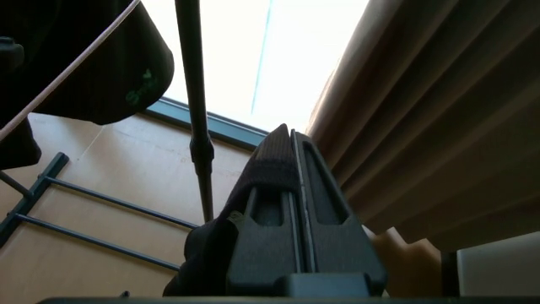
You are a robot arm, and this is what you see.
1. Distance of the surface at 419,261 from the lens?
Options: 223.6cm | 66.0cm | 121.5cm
121.5cm
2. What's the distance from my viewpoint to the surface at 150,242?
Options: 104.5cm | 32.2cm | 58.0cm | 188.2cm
104.5cm
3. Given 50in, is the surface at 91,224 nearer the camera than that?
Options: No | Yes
Yes
